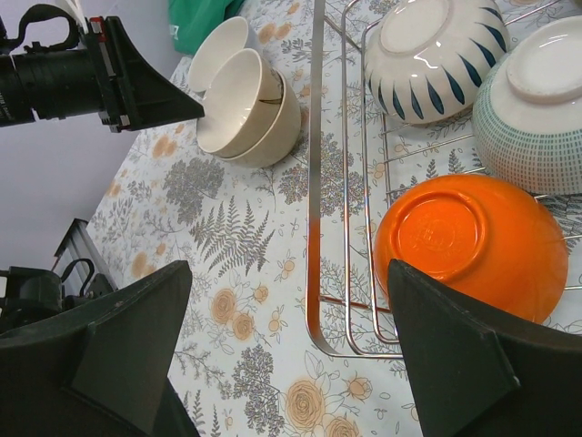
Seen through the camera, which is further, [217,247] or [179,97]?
[217,247]

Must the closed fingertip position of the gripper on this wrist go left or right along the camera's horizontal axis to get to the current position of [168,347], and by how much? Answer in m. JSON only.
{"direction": "left", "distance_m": 0.041}

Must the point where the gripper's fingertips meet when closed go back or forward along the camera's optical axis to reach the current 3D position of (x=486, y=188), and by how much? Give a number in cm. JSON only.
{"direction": "forward", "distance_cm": 5.3}

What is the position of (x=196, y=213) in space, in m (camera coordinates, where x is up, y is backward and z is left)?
(0.013, -0.496, 0.131)

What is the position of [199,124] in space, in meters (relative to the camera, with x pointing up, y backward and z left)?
(0.112, -0.406, 0.104)

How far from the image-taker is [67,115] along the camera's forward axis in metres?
0.324

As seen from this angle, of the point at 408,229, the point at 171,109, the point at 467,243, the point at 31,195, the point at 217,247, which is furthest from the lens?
the point at 31,195

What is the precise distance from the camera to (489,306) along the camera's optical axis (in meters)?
0.095

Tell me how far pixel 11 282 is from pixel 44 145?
0.334 metres

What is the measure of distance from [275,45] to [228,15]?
6.71 inches

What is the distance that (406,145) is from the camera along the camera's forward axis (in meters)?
0.327

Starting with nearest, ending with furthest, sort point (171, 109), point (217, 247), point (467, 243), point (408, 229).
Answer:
point (467, 243) < point (408, 229) < point (171, 109) < point (217, 247)

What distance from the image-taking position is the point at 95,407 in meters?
0.079

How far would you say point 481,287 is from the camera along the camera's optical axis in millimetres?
184

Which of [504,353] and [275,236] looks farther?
[275,236]

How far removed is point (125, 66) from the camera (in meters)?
0.326

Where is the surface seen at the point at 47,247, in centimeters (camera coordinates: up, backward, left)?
(-5.2, -74.6, 51.4)

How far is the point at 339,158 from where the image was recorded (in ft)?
1.220

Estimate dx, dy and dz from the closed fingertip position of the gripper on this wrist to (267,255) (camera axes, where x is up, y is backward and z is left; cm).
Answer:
(-1.6, -23.9, 2.4)

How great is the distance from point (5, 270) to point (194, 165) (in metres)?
0.281

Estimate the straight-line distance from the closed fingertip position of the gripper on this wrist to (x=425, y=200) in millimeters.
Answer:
109

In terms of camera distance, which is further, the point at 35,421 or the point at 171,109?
the point at 171,109

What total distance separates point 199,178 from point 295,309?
0.884ft

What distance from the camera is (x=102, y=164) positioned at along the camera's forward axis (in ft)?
2.444

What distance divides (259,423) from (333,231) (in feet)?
0.623

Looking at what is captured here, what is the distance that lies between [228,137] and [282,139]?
66mm

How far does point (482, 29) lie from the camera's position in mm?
243
